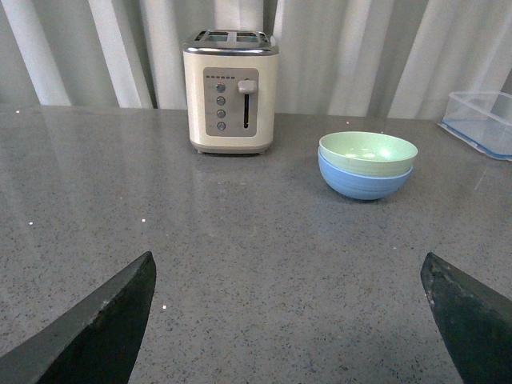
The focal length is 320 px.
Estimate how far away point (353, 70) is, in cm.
72.2
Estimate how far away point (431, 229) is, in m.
0.42
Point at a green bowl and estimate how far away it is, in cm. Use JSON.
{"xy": [369, 154], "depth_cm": 51.2}
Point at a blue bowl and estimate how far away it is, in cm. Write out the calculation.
Pixel: (360, 187)
Edges: (321, 171), (400, 186)
Size in the image = √((400 - 321)² + (186 - 171)²) = 80 px
Physical size ≈ 10.9 cm
Depth = focal length × physical size / size in the image = 320 × 10.9 / 80 = 43.6 cm
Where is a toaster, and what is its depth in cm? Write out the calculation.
Pixel: (230, 64)
Edges: (186, 91), (275, 91)
Size in the image = 275 - 186 = 89 px
Physical size ≈ 14.3 cm
Depth = focal length × physical size / size in the image = 320 × 14.3 / 89 = 51.4 cm
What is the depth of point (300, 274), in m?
0.34
